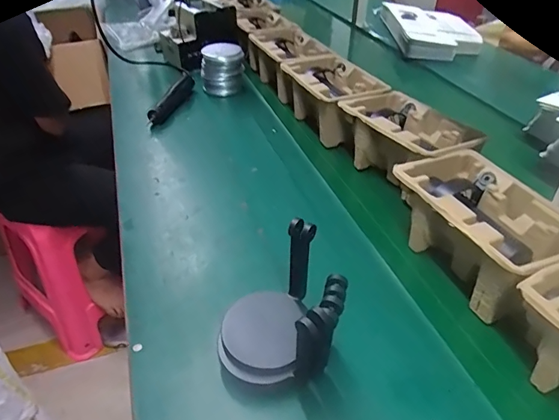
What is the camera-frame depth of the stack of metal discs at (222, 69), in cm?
104.1
